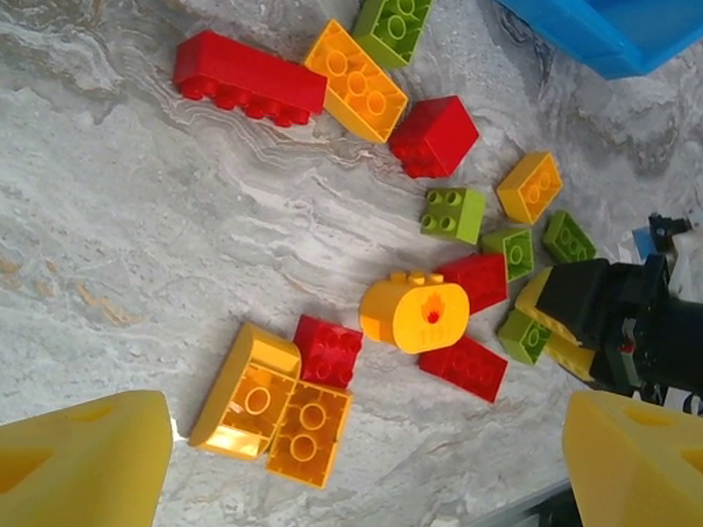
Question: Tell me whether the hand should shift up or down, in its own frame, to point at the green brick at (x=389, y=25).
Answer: Up.

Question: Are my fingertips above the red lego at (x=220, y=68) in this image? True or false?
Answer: False.

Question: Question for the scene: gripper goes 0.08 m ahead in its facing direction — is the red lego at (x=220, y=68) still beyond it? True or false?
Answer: True.

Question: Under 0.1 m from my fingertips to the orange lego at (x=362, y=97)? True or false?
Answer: False.

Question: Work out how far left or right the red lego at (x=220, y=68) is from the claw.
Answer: 6.2 cm to the left.

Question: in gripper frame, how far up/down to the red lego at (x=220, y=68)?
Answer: 3.2 cm up.

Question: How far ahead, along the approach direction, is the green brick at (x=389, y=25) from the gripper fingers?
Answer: 25.3 cm.

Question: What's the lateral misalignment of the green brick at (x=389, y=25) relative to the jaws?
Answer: 1.3 cm to the right.

